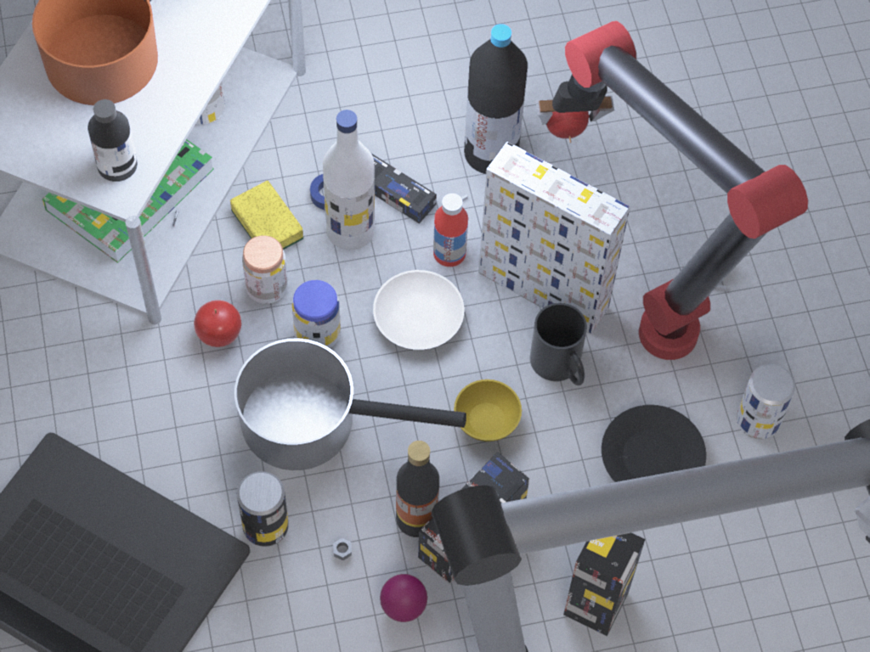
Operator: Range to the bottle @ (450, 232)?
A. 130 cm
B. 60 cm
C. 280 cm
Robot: C. 280 cm
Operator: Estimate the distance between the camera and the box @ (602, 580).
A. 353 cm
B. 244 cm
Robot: B. 244 cm
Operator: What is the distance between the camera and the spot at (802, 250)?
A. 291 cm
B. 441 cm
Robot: A. 291 cm
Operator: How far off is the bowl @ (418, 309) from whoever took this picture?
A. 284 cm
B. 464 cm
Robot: A. 284 cm
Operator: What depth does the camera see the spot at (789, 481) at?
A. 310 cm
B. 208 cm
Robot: B. 208 cm
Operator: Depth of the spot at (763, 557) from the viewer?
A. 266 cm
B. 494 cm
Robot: A. 266 cm
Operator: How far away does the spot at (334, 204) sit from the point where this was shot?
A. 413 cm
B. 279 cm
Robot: B. 279 cm
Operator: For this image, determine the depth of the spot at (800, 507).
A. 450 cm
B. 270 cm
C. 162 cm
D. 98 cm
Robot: B. 270 cm
